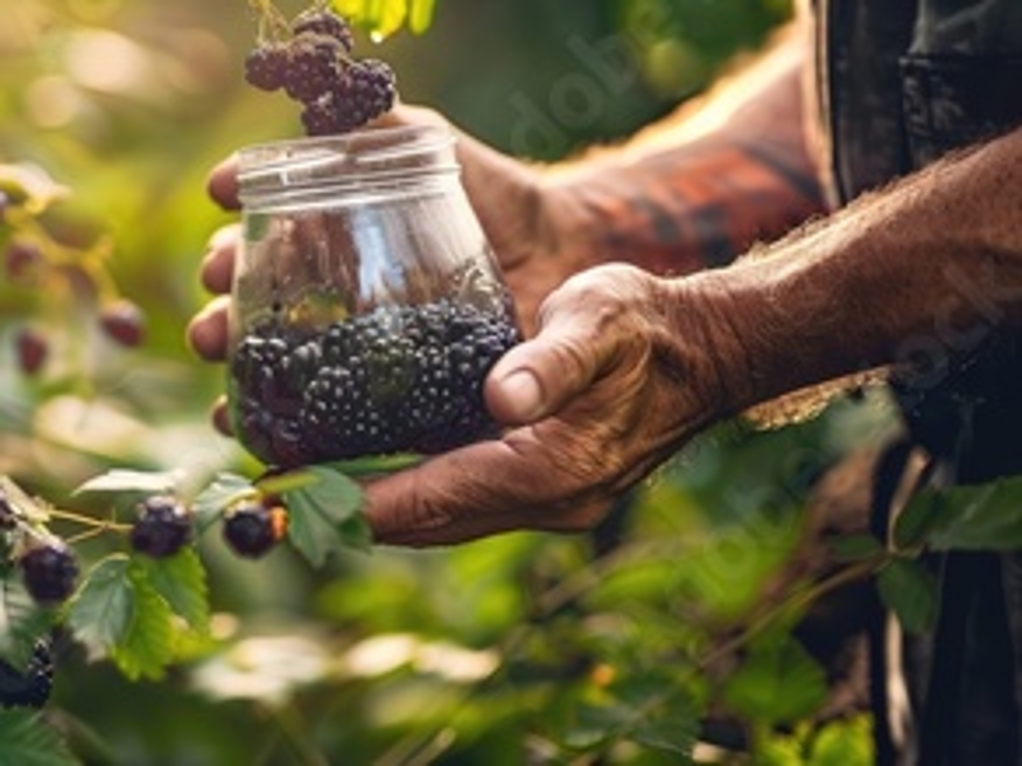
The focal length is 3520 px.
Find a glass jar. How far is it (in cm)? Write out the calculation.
Location: (362, 299)
Edge pixels: (358, 456), (365, 131)
Size in the image = √((365 − 358)² + (456 − 131)²) = 325 px
Actual size ≈ 12.5 cm
Distance = focal length × actual size / size in the image = 3520 × 12.5 / 325 = 135.4 cm
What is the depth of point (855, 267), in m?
1.38
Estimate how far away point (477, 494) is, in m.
1.34
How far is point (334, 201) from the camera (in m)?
1.35
